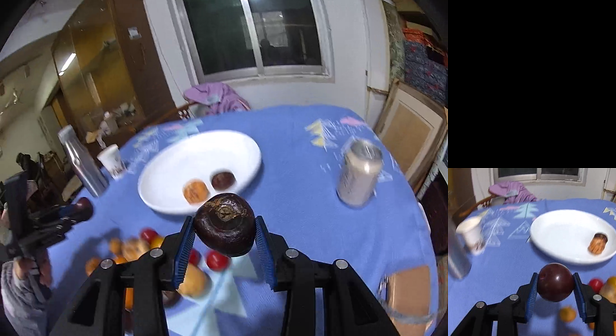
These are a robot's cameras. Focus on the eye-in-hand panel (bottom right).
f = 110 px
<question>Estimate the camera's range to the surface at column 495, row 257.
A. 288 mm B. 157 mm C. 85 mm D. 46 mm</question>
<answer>A</answer>
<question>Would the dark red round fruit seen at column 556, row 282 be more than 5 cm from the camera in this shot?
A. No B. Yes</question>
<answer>B</answer>
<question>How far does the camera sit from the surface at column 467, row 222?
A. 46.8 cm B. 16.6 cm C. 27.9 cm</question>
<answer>C</answer>
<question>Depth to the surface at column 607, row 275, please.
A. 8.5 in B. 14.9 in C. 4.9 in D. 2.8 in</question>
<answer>A</answer>
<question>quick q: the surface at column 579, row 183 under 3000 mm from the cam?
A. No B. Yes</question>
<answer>B</answer>
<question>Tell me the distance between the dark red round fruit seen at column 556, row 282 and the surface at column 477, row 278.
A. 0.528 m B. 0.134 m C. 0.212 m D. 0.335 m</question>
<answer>C</answer>
